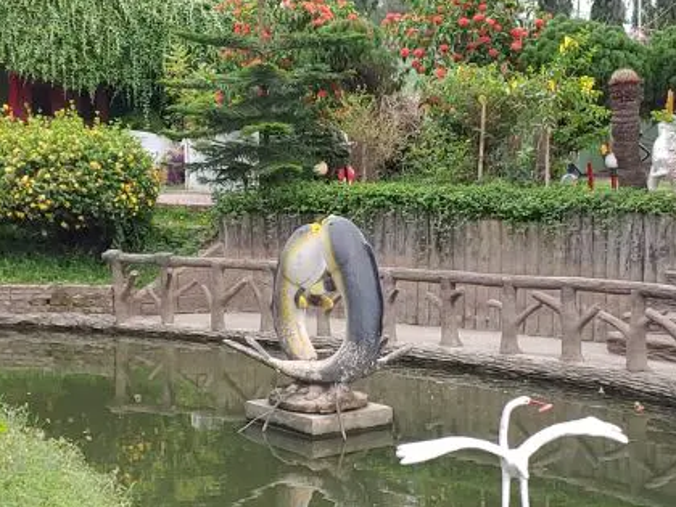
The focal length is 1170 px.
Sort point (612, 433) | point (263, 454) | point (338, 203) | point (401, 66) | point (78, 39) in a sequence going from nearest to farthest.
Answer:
point (612, 433)
point (263, 454)
point (338, 203)
point (401, 66)
point (78, 39)

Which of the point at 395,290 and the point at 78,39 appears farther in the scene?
the point at 78,39

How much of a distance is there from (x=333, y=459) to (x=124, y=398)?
299cm

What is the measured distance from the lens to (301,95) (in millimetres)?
15203

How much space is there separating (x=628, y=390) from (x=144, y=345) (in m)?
5.82

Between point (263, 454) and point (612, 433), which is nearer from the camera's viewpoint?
point (612, 433)

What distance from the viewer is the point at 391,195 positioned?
45.6 ft

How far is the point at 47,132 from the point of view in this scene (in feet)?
50.6

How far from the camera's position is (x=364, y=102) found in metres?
16.2

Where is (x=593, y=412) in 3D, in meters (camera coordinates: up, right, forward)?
(-1.35, 2.15, 9.86)

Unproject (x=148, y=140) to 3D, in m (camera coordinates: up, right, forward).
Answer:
(2.25, -3.78, 23.41)

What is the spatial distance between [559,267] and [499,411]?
3083 mm

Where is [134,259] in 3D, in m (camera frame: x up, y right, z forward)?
(-0.08, -2.47, 14.25)

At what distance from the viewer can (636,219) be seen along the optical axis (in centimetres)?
1209

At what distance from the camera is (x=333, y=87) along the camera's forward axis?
16.2 meters

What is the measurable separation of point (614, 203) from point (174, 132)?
6306 mm

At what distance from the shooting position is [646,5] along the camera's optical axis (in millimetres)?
38352

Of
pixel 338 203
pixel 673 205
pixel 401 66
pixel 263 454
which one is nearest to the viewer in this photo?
pixel 263 454

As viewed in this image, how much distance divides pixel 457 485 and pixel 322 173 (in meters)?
8.31

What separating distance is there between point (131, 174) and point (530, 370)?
268 inches

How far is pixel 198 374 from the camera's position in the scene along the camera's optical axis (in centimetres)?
1187

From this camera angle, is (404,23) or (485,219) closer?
(485,219)

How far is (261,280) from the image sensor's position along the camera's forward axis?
1388 cm
